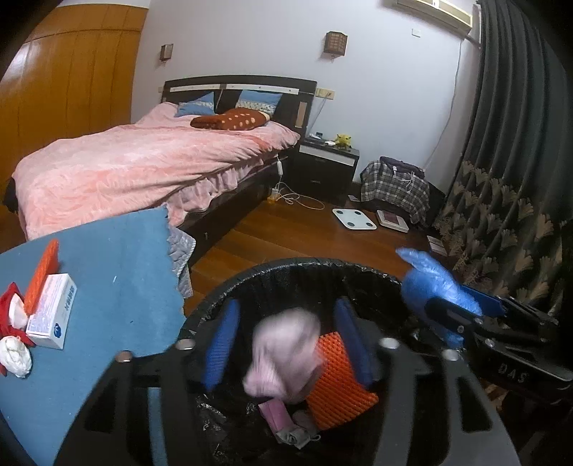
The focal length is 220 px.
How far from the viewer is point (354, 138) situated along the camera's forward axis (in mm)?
1740

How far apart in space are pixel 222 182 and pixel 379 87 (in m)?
1.612

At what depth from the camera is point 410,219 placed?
1.684m

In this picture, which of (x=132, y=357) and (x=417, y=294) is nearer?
(x=132, y=357)

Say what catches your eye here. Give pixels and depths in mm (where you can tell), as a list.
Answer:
- blurred pale pink wad (286, 354)
- black bin (304, 267): 312 mm
- pink bed (143, 161): 608 mm
- blue-topped table (107, 272): 241 mm
- white box (49, 312)

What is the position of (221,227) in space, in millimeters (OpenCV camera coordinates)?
(-338, -87, 1112)

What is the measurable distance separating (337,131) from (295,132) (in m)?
0.375

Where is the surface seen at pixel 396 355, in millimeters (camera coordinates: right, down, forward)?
(42, 43, 69)

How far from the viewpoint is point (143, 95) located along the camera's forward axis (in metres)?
2.051

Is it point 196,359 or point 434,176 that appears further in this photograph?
point 434,176

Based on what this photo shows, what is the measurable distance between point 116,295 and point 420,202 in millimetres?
1989

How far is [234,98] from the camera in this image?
5.746 ft

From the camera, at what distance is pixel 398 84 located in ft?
4.449

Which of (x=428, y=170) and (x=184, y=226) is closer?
(x=184, y=226)

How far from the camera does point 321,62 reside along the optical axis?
1452mm

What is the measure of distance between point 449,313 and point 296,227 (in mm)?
1284

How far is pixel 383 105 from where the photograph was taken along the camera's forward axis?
150.8cm

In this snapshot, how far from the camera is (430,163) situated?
63.08 inches
